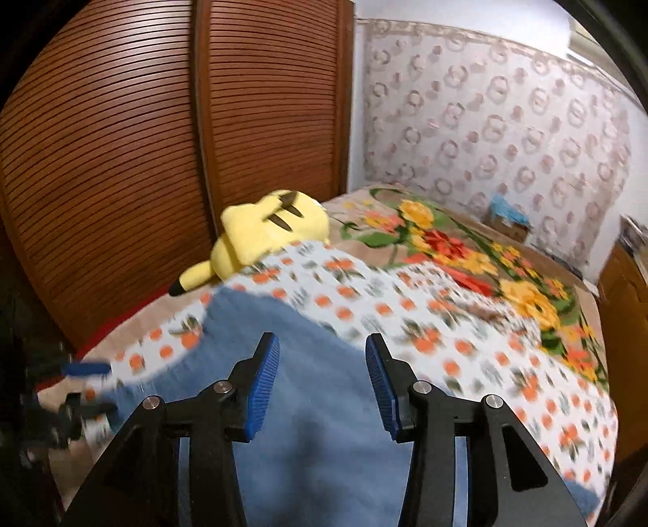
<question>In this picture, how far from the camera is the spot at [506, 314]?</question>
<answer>0.575 m</answer>
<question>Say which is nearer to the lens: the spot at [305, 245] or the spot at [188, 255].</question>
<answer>the spot at [305, 245]</answer>
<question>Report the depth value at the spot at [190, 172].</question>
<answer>0.676 m</answer>
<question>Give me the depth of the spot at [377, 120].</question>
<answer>1.764 m</answer>
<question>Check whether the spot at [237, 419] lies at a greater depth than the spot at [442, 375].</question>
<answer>no</answer>
